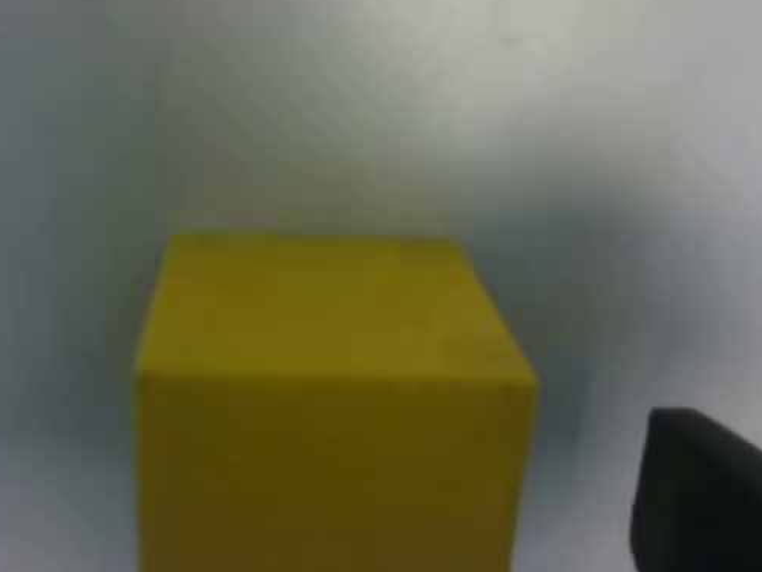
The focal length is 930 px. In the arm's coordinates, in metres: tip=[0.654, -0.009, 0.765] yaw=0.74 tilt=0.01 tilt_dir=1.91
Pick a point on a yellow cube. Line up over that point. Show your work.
Yellow cube: at (331, 402)
Going straight down, the gripper lands at: (311, 442)
Gap right in the image ~ 0.001 m
Gap up in the image ~ 0.021 m
Image right, in the arm's axes = (cos(yaw), sin(yaw)) = (cos(0.74), sin(0.74)) = (0.738, 0.674)
Image up, in the arm's axes = (-sin(yaw), cos(yaw)) = (-0.674, 0.738)
Move = gap right * image right + gap up * image up = 0.001 * (0.738, 0.674) + 0.021 * (-0.674, 0.738) = (-0.013, 0.016) m
Goal = tip + move = (0.654, -0.009) + (-0.013, 0.016) = (0.641, 0.007) m
Length of the move = sqrt((-0.013)**2 + 0.016**2) = 0.021 m
Lined up before the move (within 0.02 m)? 0.021 >= 0.02, so no
